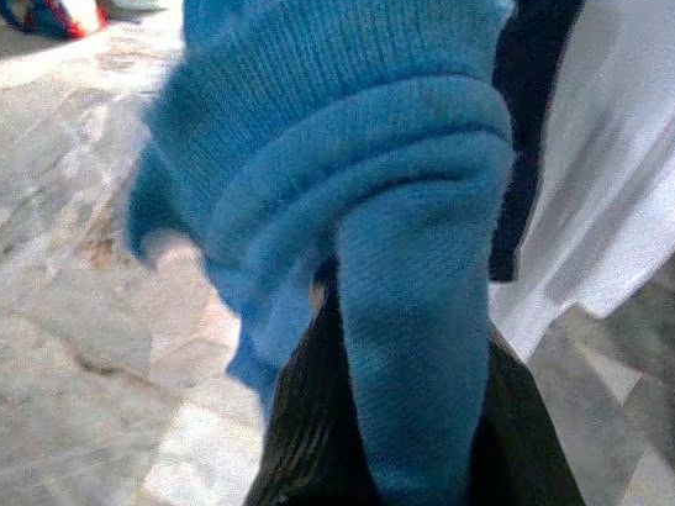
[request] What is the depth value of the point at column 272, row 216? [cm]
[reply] 7.3 cm
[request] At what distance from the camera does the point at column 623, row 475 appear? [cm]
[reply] 83.7 cm
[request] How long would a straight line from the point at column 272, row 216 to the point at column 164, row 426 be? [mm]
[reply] 835 mm
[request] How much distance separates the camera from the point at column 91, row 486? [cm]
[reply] 74.0 cm
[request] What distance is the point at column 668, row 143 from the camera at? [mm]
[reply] 473 mm
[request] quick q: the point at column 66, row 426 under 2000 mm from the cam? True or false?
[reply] true
